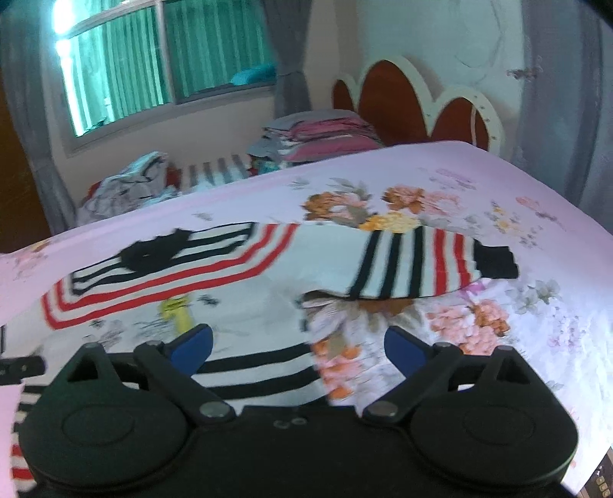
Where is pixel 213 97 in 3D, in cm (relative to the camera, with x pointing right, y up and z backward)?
(-61.8, 115.2, -168.8)

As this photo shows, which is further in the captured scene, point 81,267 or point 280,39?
point 280,39

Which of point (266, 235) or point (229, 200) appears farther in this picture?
point (229, 200)

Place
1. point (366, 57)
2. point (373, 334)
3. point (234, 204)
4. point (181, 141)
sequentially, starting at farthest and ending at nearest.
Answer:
point (181, 141)
point (366, 57)
point (234, 204)
point (373, 334)

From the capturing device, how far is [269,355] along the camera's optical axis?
0.298 m

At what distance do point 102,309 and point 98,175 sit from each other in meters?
1.832

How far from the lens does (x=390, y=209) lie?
1.723ft

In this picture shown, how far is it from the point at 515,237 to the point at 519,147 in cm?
54.3

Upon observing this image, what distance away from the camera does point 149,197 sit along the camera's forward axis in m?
1.354

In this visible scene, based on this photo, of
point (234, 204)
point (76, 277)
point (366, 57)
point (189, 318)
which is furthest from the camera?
point (366, 57)

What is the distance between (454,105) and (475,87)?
0.132m

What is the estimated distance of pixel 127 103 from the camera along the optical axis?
154.4cm

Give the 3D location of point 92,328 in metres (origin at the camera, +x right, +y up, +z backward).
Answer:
(-0.316, -0.101, -0.337)

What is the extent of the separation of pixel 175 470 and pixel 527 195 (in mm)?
775

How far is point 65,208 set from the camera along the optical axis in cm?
150.3

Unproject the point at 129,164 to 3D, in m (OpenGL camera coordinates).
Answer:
(-1.222, 0.692, -1.667)

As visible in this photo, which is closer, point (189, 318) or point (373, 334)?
point (373, 334)

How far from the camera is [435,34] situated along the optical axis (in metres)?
0.892

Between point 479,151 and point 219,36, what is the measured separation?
189.5 cm

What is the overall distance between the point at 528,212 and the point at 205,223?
688mm

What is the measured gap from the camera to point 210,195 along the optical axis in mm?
650

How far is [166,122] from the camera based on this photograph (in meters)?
1.633

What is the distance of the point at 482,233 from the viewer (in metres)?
0.435
